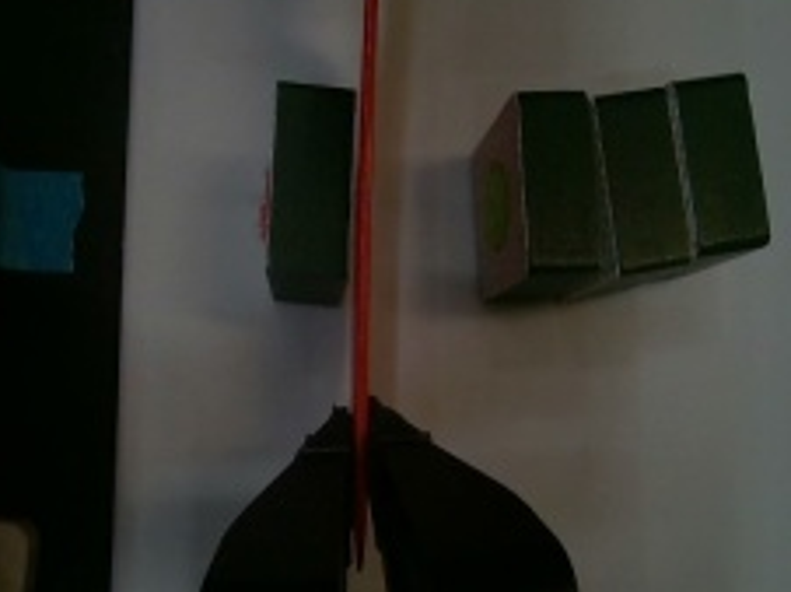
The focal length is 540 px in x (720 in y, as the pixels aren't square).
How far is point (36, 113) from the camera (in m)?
0.15
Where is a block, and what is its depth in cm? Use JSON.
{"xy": [313, 124], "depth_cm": 11.7}
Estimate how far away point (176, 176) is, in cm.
15.0
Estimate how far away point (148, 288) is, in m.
0.15
